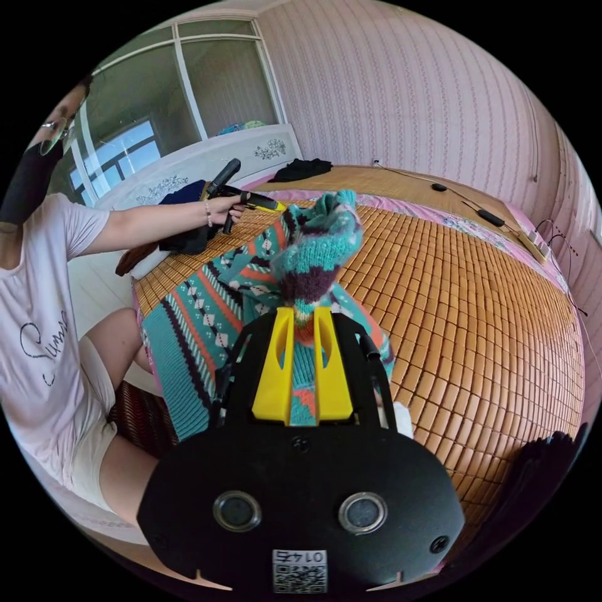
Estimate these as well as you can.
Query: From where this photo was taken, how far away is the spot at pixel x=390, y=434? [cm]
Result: Approx. 4.4 centimetres.
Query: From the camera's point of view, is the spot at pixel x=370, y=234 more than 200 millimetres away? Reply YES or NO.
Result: YES.
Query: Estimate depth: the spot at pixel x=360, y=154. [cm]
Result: Approx. 117.7 centimetres.
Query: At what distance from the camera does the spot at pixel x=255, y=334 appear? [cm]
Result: Approx. 9.2 centimetres.
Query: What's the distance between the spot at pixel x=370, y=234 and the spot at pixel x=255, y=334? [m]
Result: Approx. 0.508 metres.
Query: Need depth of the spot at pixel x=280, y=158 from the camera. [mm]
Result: Approx. 1313 millimetres.
